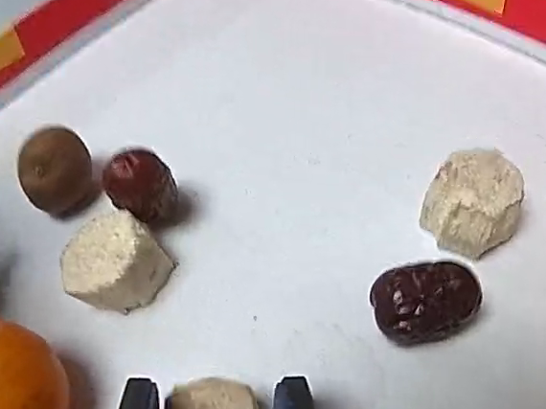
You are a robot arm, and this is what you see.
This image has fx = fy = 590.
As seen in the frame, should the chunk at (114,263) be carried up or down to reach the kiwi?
Up

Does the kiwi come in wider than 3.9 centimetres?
No

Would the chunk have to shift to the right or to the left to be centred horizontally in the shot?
Right

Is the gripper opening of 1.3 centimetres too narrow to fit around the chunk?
Yes

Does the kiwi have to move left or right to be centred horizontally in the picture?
Right

